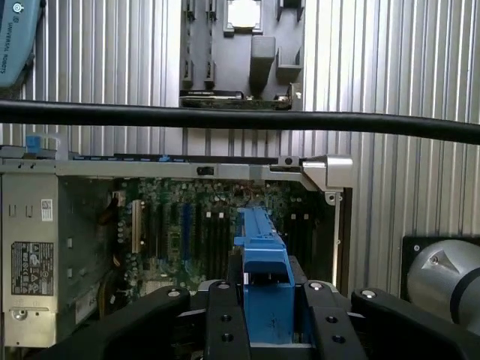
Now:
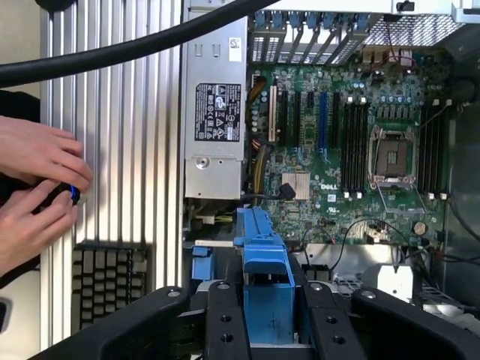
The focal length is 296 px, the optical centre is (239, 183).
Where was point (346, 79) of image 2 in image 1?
[209, 190]
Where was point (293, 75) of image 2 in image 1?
[158, 186]
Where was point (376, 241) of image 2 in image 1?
hidden
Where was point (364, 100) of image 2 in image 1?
[221, 215]
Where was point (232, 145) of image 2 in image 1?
[47, 298]
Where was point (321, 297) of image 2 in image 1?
on the gripper
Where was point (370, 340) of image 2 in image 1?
on the gripper
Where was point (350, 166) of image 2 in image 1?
[215, 274]
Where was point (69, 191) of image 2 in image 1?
out of view
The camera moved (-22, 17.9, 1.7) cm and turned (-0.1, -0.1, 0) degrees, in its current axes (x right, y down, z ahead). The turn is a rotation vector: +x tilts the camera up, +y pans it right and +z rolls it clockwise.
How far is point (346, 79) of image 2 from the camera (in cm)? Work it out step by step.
Match in image 1: (209, 190)
Lens distortion: small
With the camera's turn undone = (209, 190) rotated by (0.1, 0.1, 0) degrees = (210, 189)
Shift in x = 210 - 346 = -136 px
Pixels from centre = 210 - 239 = -29 px
Depth = (focal length * move right - pixels from centre * move ahead) / shift = (296 * (-22) - (-29) * 1.7) / (-136) = (-6512 - (-49.3)) / (-136) = -6462.7 / (-136) = 47.5 cm
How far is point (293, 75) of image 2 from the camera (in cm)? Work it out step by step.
Match in image 1: (158, 186)
Lens distortion: small
With the camera's turn undone = (158, 186) rotated by (0.1, 0.1, 0) degrees = (159, 185)
Shift in x = 159 - 293 = -134 px
Pixels from centre = 159 - 239 = -80 px
Depth = (focal length * move right - pixels from centre * move ahead) / shift = (296 * (-22) - (-80) * 1.7) / (-134) = (-6512 - (-136)) / (-134) = -6376 / (-134) = 47.6 cm
